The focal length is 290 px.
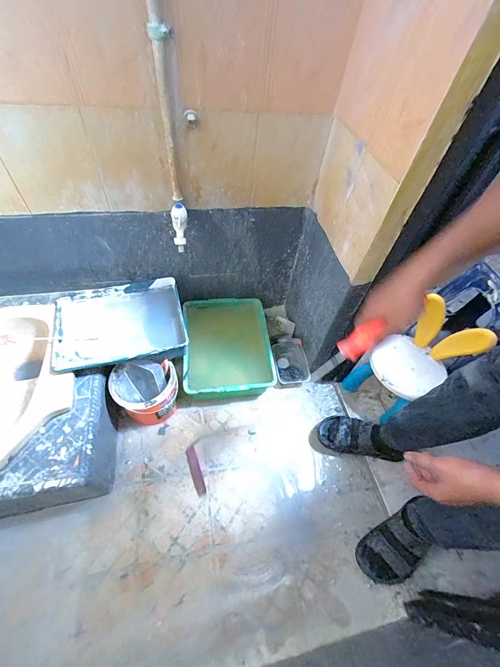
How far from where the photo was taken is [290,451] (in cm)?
98.0

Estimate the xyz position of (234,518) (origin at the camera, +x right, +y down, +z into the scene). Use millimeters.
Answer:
(-45, 542, 849)

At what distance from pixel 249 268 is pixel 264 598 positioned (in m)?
1.010

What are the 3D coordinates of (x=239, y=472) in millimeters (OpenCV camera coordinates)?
(-33, 441, 921)

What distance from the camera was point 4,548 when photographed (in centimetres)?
75.4

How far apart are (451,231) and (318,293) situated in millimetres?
535

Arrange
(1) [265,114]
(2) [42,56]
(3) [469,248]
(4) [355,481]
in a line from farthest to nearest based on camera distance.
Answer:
(4) [355,481] → (1) [265,114] → (2) [42,56] → (3) [469,248]

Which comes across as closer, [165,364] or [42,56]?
[42,56]

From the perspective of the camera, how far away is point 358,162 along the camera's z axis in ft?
2.192

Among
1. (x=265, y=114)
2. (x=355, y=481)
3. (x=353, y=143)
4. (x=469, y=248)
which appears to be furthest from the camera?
(x=355, y=481)

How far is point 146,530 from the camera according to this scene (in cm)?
80.9

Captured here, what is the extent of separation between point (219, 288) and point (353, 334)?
734 millimetres

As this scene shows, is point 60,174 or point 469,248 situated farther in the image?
point 60,174

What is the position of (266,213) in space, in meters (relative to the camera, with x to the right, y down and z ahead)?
(0.053, -0.388, 0.943)

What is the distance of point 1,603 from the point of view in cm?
70.2

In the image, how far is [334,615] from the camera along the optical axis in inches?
29.17

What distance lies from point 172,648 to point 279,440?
0.567m

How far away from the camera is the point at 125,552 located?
30.56 inches

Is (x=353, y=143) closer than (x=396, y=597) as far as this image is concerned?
Yes

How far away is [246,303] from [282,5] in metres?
0.811

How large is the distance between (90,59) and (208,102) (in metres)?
0.286

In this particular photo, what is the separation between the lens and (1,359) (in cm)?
92.6

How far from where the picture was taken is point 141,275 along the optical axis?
1013 mm
